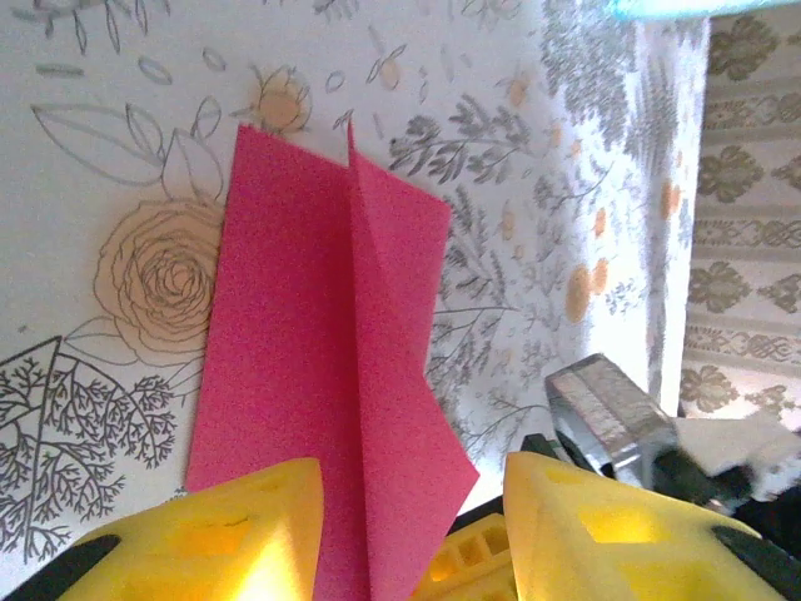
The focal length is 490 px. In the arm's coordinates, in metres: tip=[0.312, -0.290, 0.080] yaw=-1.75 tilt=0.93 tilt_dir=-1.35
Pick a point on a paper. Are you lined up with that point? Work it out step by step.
Paper: pixel (332, 251)
Spot straight below the gripper: (234, 409)
Offset right in the image: about 0.034 m
Offset up in the image: about 0.043 m
Image right, in the arm's axes = (cos(yaw), sin(yaw)) = (cos(-1.75), sin(-1.75)) = (-0.178, -0.984)
Image up, in the arm's axes = (-sin(yaw), cos(yaw)) = (0.984, -0.178)
Move = offset right * image right + offset up * image up = 0.034 * (-0.178, -0.984) + 0.043 * (0.984, -0.178) = (0.036, -0.041) m
Goal = tip + move = (0.312, -0.290) + (0.036, -0.041) = (0.348, -0.331) m
Distance to move = sqrt(0.036^2 + (-0.041)^2) = 0.055 m
Lined up (within 0.02 m)? 0.055 >= 0.02, so no
